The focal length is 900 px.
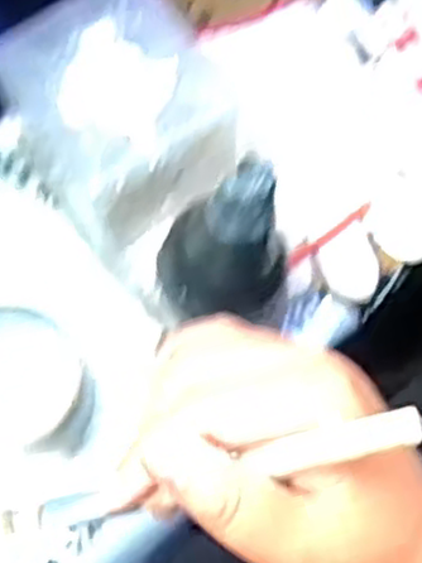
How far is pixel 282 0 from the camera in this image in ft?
2.009

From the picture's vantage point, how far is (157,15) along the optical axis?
48.9 centimetres

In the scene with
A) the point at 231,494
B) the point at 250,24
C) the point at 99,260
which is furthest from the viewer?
the point at 250,24

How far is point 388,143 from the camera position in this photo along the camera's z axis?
571mm

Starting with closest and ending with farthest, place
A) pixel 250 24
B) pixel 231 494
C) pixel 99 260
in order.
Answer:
1. pixel 231 494
2. pixel 99 260
3. pixel 250 24

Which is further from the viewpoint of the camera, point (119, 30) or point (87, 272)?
point (87, 272)

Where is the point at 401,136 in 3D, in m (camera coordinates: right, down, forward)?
(0.117, -0.088, 0.573)

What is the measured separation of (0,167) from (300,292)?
0.673 feet

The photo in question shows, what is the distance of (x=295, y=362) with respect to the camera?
0.287m

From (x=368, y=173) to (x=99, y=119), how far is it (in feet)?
0.607

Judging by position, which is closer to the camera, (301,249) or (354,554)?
(354,554)

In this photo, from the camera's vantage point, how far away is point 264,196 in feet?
1.248

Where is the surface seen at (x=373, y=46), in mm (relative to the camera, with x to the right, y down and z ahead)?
(103, -149, 598)

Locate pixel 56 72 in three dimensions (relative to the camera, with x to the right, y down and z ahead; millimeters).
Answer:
(-82, -109, 479)

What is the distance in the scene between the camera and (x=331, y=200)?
0.563 meters

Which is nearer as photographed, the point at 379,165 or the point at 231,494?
the point at 231,494

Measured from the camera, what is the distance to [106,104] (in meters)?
0.467

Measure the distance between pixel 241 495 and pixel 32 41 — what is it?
0.317m

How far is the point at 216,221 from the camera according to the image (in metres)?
0.412

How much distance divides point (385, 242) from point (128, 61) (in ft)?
0.637

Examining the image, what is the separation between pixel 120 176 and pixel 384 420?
23.9 cm

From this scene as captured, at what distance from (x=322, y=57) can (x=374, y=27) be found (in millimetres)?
43

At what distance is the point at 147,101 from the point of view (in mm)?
465
